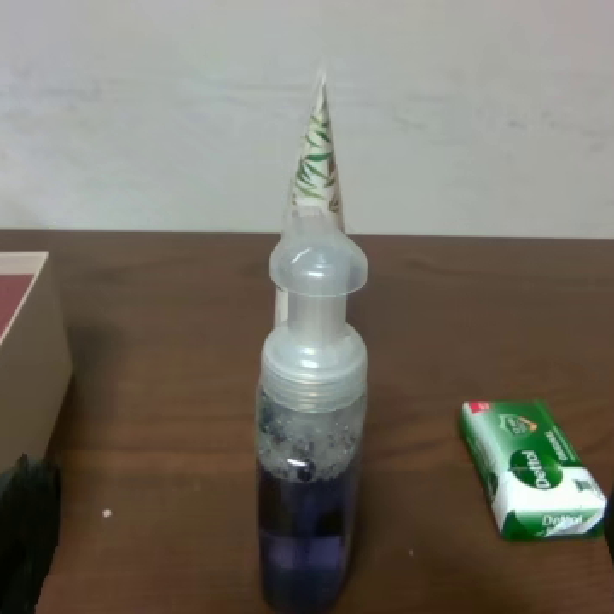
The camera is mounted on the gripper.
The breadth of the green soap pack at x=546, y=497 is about 5.5 cm.
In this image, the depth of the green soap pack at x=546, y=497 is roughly 28.1 cm.
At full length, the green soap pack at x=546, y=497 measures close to 8.5 cm.
